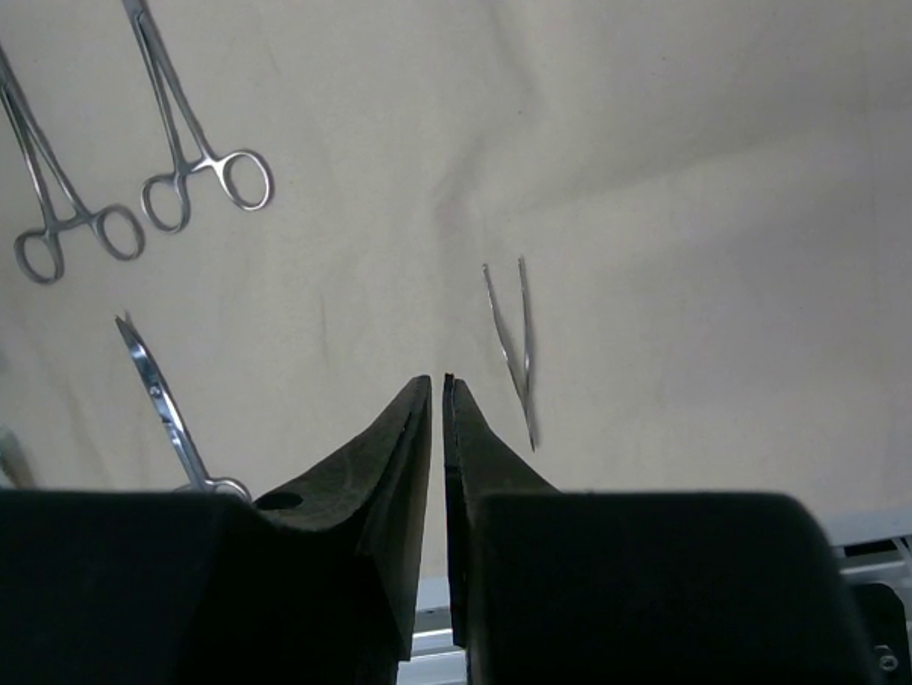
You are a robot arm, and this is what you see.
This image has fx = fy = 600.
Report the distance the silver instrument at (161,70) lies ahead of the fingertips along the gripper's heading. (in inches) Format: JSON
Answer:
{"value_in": 7.3}
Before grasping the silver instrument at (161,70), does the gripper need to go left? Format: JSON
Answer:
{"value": true}
